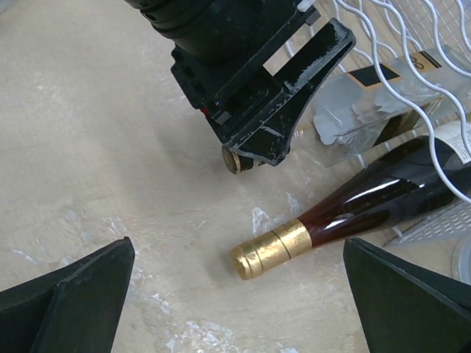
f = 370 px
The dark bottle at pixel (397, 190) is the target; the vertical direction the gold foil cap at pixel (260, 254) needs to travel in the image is up.
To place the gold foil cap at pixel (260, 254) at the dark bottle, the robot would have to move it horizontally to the right in the image.
